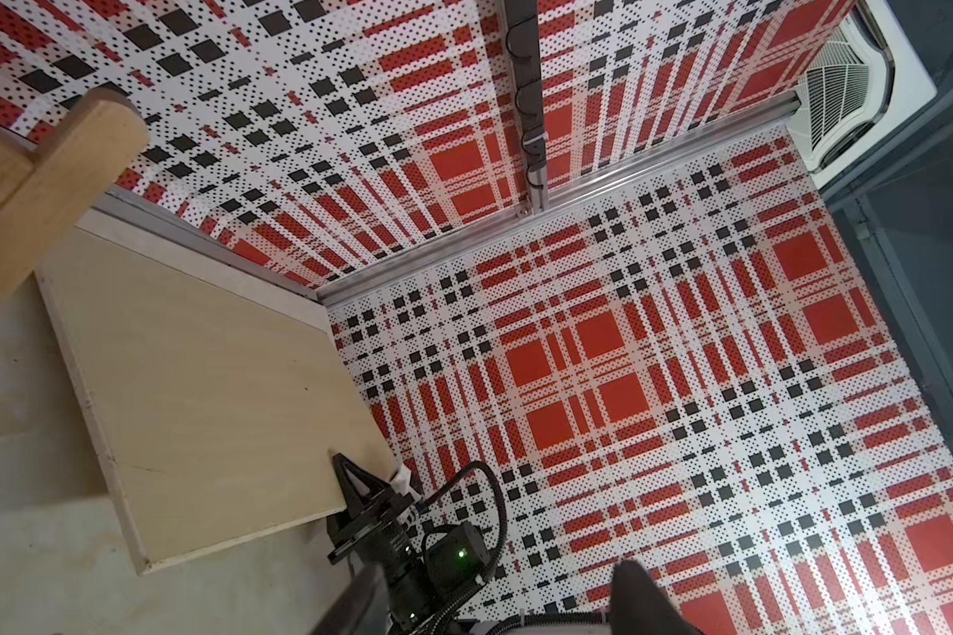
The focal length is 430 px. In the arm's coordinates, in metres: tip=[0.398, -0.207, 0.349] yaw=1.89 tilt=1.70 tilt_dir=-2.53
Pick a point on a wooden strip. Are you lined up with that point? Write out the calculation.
Wooden strip: pixel (10, 234)
Going straight down, the gripper lands: left of the image
Offset right in the image ~ -0.142 m (as if seen from straight overhead; perspective puts the point's pixel right of the landing spot)
Offset up in the image ~ 0.072 m
Image right, in the arm's axes = (cos(yaw), sin(yaw)) = (cos(1.89), sin(1.89)) = (-0.314, 0.949)
Image up, in the arm's axes = (-sin(yaw), cos(yaw)) = (-0.949, -0.314)
Move = offset right * image right + offset up * image up = -0.142 * (-0.314, 0.949) + 0.072 * (-0.949, -0.314) = (-0.024, -0.157) m
New position = tip + move = (0.398, -0.207) + (-0.024, -0.157) = (0.374, -0.364) m
Distance to move = sqrt((-0.024)**2 + (-0.157)**2) = 0.159 m
Lined up (within 0.02 m)? 0.159 >= 0.02, so no
